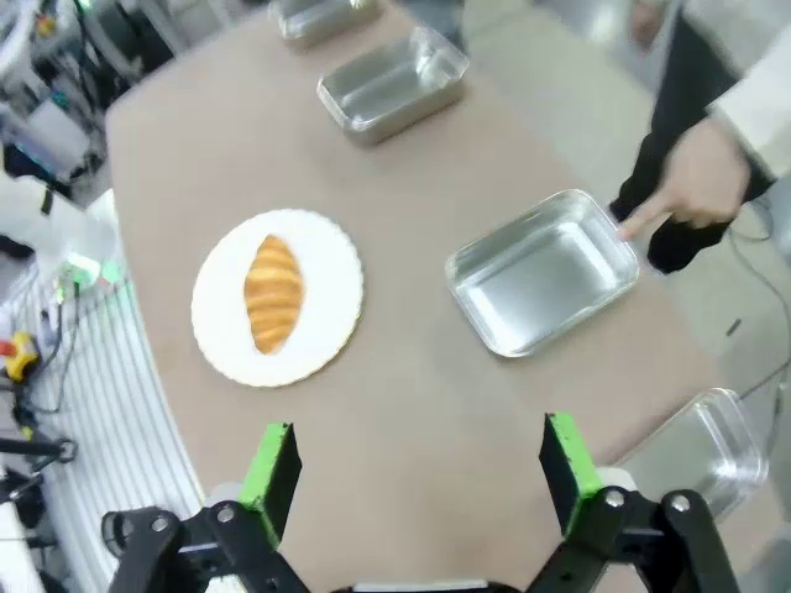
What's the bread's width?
2.7 in
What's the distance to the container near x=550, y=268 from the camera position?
19.1 in
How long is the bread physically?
4.8 in
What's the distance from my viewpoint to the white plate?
20.8 in
